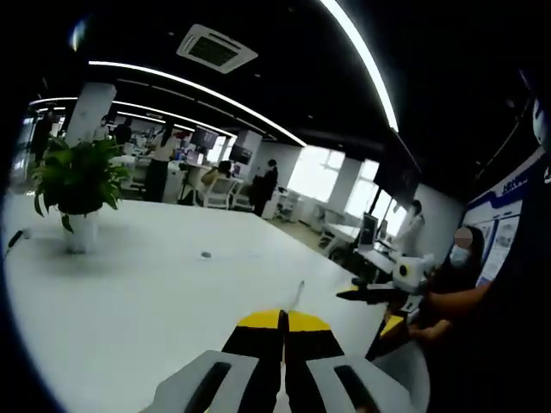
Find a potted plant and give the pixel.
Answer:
(77,185)

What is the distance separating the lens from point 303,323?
0.09m

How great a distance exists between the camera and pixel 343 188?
14.583 ft

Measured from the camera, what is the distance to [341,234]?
2174 millimetres

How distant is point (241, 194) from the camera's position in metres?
3.17

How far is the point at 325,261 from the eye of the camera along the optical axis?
99.2cm

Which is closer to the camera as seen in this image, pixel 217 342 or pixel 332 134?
pixel 217 342

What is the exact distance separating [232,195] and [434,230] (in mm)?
4065

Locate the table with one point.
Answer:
(129, 301)

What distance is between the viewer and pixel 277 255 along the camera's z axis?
0.85 meters

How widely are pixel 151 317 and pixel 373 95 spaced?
3.12 metres

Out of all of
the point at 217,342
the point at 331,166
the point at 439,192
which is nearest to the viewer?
the point at 217,342

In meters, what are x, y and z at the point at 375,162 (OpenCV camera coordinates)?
(2.302, -1.497, 4.006)

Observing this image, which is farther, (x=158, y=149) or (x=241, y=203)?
(x=241, y=203)

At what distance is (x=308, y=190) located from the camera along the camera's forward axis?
5012 mm

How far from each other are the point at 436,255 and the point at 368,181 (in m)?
2.44

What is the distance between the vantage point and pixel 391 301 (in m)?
0.31

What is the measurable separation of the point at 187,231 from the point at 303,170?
483.8 cm

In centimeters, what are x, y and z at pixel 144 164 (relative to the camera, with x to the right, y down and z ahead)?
(-214.5, -87.2, 208.0)
